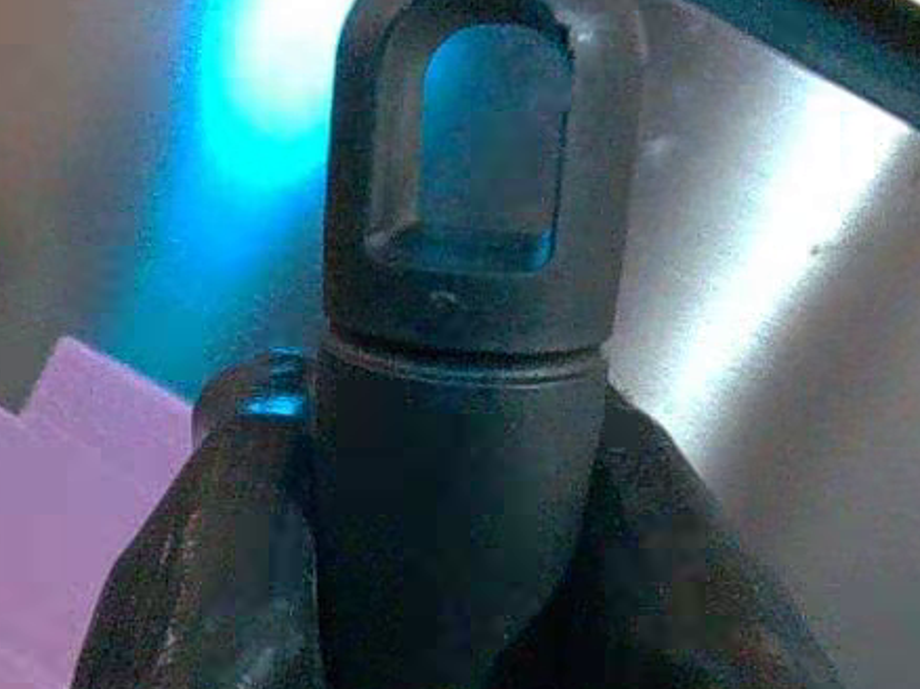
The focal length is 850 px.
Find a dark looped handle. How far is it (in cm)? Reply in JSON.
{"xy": [477, 293], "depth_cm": 6.0}
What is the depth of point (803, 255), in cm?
28.3
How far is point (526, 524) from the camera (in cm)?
6.4
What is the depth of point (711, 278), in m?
0.282
